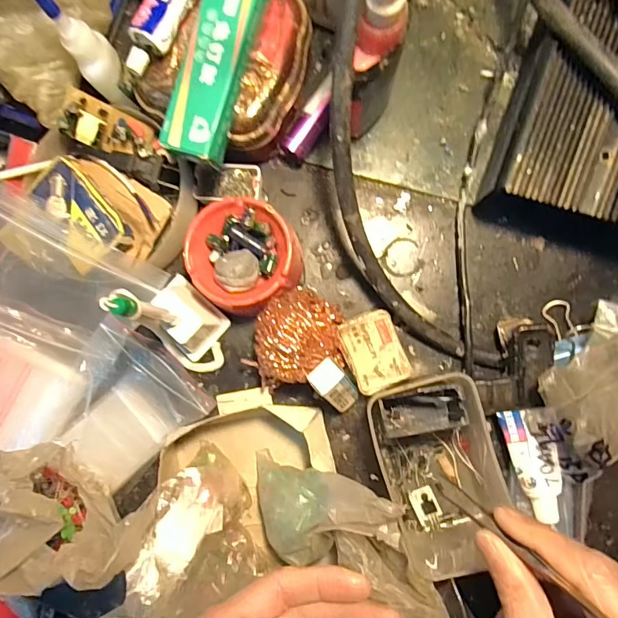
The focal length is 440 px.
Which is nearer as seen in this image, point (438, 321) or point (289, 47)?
point (289, 47)

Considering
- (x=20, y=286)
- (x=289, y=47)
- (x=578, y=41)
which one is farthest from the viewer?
(x=20, y=286)

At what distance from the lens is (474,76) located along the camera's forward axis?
0.344 meters

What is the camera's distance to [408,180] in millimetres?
350

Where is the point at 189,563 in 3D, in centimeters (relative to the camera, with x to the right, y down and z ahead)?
(-7.9, 16.8, 28.7)

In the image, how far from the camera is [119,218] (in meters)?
0.318

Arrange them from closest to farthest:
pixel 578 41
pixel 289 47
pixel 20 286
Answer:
pixel 578 41 < pixel 289 47 < pixel 20 286

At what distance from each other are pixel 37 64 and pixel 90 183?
89 millimetres

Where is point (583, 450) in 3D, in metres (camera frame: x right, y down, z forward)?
(0.180, 0.093, 0.301)

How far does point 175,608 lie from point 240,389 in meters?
0.150

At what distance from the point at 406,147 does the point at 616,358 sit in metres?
0.205

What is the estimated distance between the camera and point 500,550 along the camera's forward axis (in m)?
0.232

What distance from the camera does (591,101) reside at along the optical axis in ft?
0.937

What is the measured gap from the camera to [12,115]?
1.135 feet

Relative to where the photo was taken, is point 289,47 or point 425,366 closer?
point 289,47

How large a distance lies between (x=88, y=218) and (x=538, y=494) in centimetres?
37.8

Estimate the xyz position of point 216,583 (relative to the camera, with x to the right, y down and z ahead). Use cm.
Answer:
(-6.5, 19.2, 30.5)

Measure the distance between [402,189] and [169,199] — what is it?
0.596 ft

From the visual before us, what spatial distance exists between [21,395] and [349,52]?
0.330 metres

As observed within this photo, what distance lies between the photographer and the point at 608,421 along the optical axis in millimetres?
299

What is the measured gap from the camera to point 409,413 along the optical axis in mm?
334

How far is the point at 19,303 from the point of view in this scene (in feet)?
1.028
